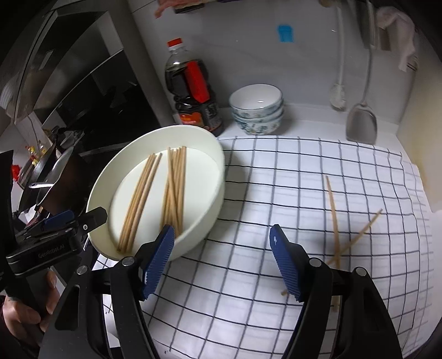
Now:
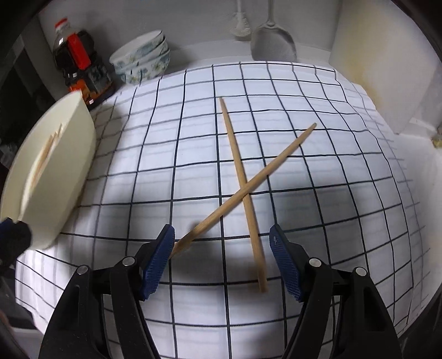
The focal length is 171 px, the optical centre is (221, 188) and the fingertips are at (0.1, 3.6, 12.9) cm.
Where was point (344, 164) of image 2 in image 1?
[391, 241]
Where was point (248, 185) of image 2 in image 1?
[340, 249]
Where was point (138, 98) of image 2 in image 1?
[258, 152]
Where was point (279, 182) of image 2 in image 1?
[355, 250]
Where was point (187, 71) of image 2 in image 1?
[300, 139]
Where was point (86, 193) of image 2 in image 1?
[215, 230]
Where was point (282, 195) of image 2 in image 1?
[355, 258]
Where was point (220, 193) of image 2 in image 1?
[324, 252]
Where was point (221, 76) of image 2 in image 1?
[326, 153]
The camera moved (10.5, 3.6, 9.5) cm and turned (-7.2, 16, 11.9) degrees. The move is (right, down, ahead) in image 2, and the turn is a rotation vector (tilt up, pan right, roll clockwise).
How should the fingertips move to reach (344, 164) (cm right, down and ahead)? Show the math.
Match in image 1: (391, 241)
Lens distortion: too large to triangulate
Depth ~ 16.1 cm
Right of the camera ~ 14.4 cm
Down from the camera ~ -2.8 cm
From the fingertips = (right, down, depth) - fingertips = (14.4, -2.8, 16.1) - (0.1, 3.6, 12.9) = (14.3, -6.4, 3.2) cm
Between the fingers? no
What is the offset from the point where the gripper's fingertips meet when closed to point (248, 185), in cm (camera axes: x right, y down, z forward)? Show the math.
Match in image 1: (340, 249)
Lens distortion: too large to triangulate
Depth ~ 15.7 cm
Right of the camera = (x - centre x) * depth / focal length = (248 - 221) * 15.7 / 171 = 2.5 cm
Down from the camera = (y - centre y) * depth / focal length = (185 - 188) * 15.7 / 171 = -0.3 cm
From the fingertips = (right, down, depth) - fingertips = (2.5, -0.3, 15.7) - (0.1, 3.6, 12.9) = (2.4, -3.9, 2.8) cm
Between the fingers? no
